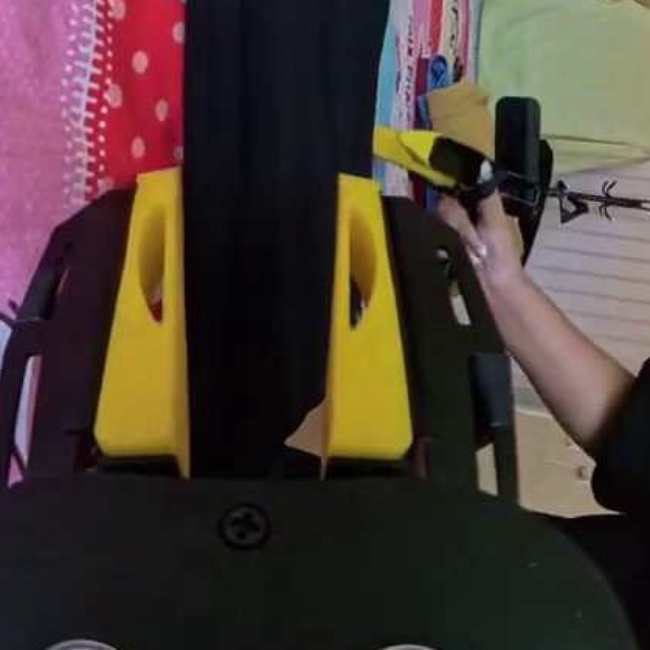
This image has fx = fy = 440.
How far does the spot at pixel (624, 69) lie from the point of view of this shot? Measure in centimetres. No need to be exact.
176 cm
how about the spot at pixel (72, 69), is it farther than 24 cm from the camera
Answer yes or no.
no
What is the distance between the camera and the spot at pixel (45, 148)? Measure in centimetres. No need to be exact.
11 cm
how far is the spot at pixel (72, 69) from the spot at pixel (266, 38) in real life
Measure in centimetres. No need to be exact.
11 cm
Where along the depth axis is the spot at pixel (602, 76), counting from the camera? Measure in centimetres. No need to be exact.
180 cm
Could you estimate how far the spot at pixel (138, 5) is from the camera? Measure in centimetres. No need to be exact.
12 cm
